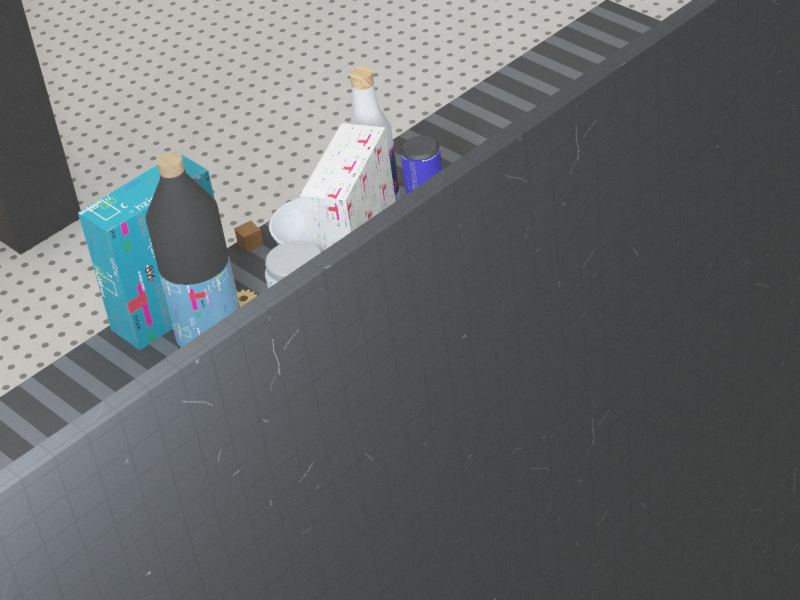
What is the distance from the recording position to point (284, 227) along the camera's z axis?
2.470 meters

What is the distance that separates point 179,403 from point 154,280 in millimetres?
897

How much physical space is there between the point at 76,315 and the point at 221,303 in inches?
62.11

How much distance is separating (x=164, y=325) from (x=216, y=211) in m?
0.253

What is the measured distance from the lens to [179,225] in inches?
83.40

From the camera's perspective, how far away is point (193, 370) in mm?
1407

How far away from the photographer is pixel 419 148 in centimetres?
237.1

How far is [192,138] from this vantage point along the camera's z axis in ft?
13.672

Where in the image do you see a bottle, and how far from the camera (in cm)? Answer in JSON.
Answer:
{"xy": [189, 251], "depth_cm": 213.8}

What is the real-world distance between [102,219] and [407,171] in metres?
0.419

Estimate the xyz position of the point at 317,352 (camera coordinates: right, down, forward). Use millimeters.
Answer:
(-70, 44, 1508)

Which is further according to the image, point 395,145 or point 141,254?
point 395,145

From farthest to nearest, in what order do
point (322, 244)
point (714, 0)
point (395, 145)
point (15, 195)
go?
1. point (15, 195)
2. point (395, 145)
3. point (322, 244)
4. point (714, 0)

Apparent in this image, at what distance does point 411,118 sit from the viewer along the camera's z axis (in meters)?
4.132

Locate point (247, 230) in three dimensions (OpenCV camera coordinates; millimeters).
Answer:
(-209, -95, 2453)

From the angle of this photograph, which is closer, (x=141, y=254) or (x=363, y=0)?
(x=141, y=254)

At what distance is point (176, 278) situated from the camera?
7.113 feet

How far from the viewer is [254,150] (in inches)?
161.51
